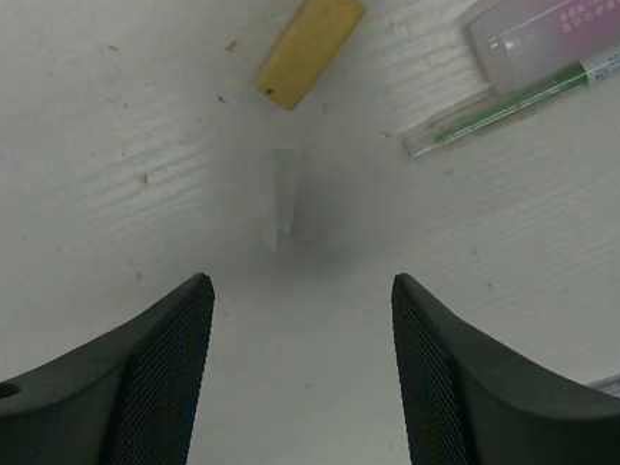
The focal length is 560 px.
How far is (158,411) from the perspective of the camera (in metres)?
0.103

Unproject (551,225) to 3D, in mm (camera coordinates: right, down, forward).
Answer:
(81, -2, 184)

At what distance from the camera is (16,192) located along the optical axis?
178mm

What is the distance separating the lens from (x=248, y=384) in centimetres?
21.5

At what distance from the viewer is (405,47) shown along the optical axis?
0.157m

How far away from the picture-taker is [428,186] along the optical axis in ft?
0.581

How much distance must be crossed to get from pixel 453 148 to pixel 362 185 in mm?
30

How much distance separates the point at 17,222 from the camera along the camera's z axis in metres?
0.182

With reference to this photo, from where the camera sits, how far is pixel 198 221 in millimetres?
182

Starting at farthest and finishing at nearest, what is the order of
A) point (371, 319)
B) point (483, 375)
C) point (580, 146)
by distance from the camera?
point (371, 319)
point (580, 146)
point (483, 375)

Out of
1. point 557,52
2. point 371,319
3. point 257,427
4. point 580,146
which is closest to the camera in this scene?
point 557,52

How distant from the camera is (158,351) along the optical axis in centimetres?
10.2

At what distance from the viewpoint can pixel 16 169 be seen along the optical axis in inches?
6.84

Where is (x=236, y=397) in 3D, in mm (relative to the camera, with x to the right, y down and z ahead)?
(-28, 64, 218)

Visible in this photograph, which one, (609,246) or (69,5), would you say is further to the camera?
(609,246)

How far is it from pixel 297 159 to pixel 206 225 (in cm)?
3.7

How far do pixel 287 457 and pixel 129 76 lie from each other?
0.532 feet

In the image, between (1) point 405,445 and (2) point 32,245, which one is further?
(1) point 405,445

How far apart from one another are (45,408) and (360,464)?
19.2 cm

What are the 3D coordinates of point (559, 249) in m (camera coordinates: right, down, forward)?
(0.085, 0.006, 0.188)

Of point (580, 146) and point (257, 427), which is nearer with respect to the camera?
point (580, 146)

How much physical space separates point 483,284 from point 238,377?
9.7cm

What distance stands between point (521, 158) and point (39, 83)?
0.480ft
